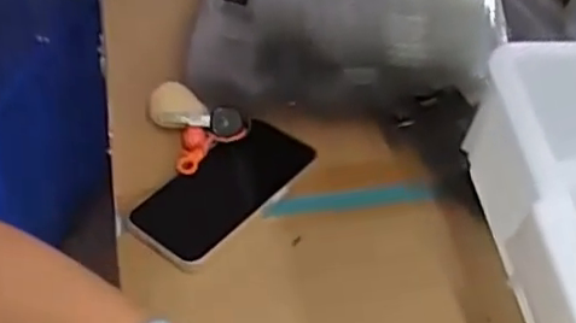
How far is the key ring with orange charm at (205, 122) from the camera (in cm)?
58.7
